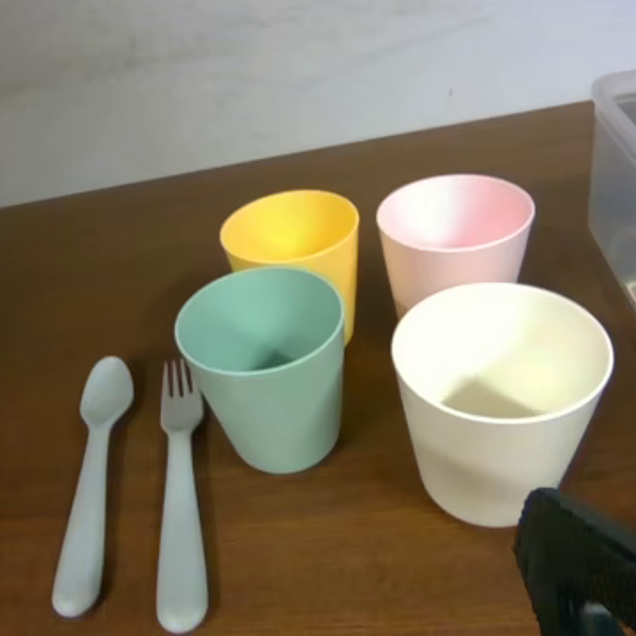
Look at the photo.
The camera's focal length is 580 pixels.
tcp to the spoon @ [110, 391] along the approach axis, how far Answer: Something like 23.0 centimeters.
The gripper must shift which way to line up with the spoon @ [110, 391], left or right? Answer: It's left for the spoon @ [110, 391].
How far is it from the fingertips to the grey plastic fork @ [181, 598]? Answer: I'd put it at 17.4 centimeters.
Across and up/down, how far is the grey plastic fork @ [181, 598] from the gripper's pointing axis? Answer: Move the gripper 2.9 centimeters to the left and 14.2 centimeters down.
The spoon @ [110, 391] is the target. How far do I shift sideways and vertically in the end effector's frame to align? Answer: In gripper coordinates, pointing the fingers straight at the spoon @ [110, 391] calls for a shift of 8.7 centimeters to the left and 12.5 centimeters down.
